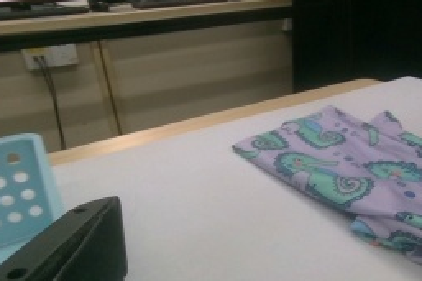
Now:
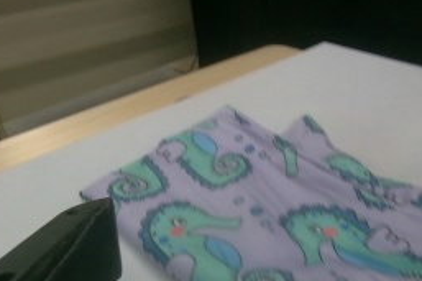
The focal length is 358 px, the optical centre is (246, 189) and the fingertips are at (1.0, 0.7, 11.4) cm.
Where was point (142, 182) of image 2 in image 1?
[272, 142]
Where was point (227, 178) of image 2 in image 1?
[329, 143]
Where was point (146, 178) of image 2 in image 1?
[274, 141]
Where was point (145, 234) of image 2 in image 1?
[277, 163]
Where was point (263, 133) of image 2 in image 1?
[355, 121]
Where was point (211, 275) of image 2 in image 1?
[320, 179]
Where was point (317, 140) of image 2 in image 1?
[393, 125]
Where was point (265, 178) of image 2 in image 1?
[354, 145]
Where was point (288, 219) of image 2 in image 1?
[369, 165]
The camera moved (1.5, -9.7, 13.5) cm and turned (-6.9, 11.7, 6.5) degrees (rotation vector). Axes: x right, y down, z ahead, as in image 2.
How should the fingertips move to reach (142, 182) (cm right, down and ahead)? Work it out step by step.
Match in image 1: (272, 142)
Lens distortion: small
Without the rotation = (272, 142) rotated by (6.9, -11.7, -6.5) degrees = (190, 98)
Parallax in y = 98 − 182 = -84 px
Pixels from centre = 98 − 189 = -91 px
Depth = (focal length × move down − pixels from centre × move ahead) ÷ parallax = (358 × (-9.7) − (-91) × 13.5) ÷ (-84) = (-3472.6 − (-1228.5)) ÷ (-84) = -2244.1 ÷ (-84) = 26.7 cm
Right of the camera = (x − centre x) × depth ÷ focal length = (142 − 246) × 26.7 ÷ 358 = -7.8 cm
Down from the camera = (y − centre y) × depth ÷ focal length = (182 − 189) × 26.7 ÷ 358 = -0.5 cm
From the fingertips = (right, down, depth) − fingertips = (-7.8, -0.5, 26.7) − (1.0, 0.7, 11.4) = (-8.8, -1.2, 15.3) cm
Between the fingers? no
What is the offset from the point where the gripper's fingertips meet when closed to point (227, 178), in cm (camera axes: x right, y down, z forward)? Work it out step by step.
Match in image 1: (329, 143)
Lens distortion: small
Without the rotation = (329, 143) rotated by (6.9, -11.7, -6.5) degrees = (247, 95)
Parallax in y = 95 − 178 = -83 px
Pixels from centre = 95 − 189 = -94 px
Depth = (focal length × move down − pixels from centre × move ahead) ÷ parallax = (358 × (-9.7) − (-94) × 13.5) ÷ (-83) = (-3472.6 − (-1269)) ÷ (-83) = -2203.6 ÷ (-83) = 26.5 cm
Right of the camera = (x − centre x) × depth ÷ focal length = (227 − 246) × 26.5 ÷ 358 = -1.4 cm
Down from the camera = (y − centre y) × depth ÷ focal length = (178 − 189) × 26.5 ÷ 358 = -0.8 cm
From the fingertips = (right, down, depth) − fingertips = (-1.4, -0.8, 26.5) − (1.0, 0.7, 11.4) = (-2.4, -1.5, 15.1) cm
Between the fingers? no
